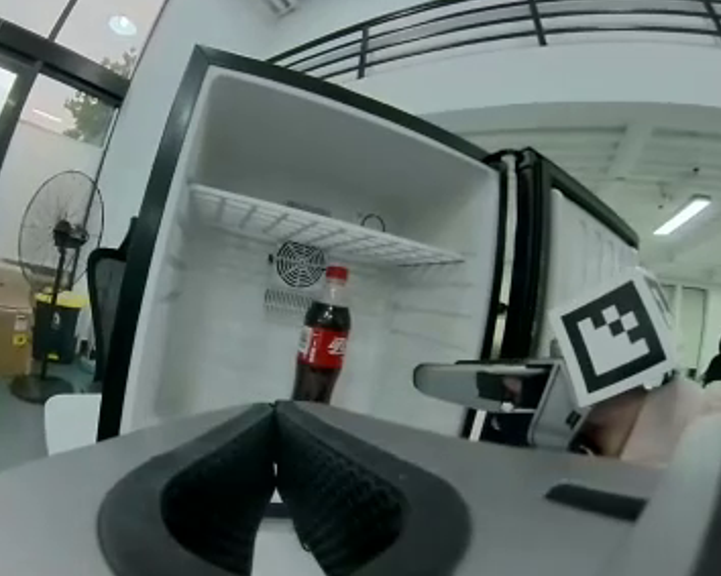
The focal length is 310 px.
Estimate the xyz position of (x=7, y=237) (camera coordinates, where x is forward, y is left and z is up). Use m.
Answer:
(1.459, 2.888, 0.366)

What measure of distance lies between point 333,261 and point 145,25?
386.1 cm

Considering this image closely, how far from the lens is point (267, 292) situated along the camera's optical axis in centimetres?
46.8

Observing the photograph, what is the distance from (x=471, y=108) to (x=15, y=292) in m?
3.584

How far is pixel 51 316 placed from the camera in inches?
59.69

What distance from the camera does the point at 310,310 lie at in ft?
1.325

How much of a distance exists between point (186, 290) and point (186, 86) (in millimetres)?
284

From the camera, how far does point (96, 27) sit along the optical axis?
163.4cm

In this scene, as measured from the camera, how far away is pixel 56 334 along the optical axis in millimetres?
1598

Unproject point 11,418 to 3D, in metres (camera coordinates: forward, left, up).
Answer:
(0.915, 1.778, -0.792)

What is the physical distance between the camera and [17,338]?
47.82 inches

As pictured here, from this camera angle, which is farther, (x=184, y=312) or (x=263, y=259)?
(x=263, y=259)

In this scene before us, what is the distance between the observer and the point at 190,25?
7.674ft

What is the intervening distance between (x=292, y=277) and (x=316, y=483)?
0.413 metres

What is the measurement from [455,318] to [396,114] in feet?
0.882

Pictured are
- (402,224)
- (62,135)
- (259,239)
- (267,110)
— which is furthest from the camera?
(62,135)

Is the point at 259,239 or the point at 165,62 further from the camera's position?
the point at 165,62

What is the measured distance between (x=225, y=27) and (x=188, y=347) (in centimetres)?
419.9

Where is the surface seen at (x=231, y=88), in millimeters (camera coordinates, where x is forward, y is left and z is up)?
(254, 122, 205)

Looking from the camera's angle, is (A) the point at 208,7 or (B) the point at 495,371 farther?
(A) the point at 208,7

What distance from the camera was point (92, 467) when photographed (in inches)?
2.01

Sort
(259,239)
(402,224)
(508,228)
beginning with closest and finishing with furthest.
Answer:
1. (508,228)
2. (259,239)
3. (402,224)

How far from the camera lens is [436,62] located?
2.141 metres
